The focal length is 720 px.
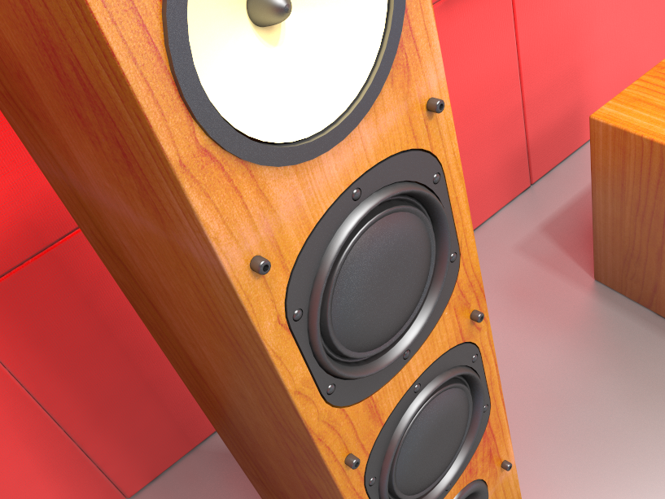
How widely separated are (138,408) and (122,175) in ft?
2.71

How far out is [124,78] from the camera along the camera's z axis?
0.31 metres

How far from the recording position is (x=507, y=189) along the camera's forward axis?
148 centimetres

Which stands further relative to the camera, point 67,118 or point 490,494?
point 490,494

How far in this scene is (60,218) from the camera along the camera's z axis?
935 mm

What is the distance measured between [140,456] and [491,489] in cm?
65

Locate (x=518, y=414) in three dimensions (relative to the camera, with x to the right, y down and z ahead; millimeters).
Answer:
(297, 264, 1157)

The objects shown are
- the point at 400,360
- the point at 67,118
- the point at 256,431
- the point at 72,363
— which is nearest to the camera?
the point at 67,118

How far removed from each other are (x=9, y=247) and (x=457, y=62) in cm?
77

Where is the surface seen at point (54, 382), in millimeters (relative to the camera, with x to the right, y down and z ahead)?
(-400, 191, 1039)

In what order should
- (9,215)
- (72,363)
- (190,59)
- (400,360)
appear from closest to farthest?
(190,59) → (400,360) → (9,215) → (72,363)

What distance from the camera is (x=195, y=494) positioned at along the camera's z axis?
3.96 ft

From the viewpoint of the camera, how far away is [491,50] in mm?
1276

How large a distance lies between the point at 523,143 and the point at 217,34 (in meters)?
1.19

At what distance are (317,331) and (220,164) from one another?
14 cm

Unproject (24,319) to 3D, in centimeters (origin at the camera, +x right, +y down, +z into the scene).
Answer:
(-41, 9, 97)

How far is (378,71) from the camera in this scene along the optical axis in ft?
1.39

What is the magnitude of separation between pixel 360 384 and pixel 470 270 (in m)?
0.14

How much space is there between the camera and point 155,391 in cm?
116

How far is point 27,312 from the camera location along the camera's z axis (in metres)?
0.97

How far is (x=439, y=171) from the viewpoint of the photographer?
51 cm

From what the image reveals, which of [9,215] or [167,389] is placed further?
[167,389]

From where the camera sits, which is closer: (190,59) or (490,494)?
(190,59)
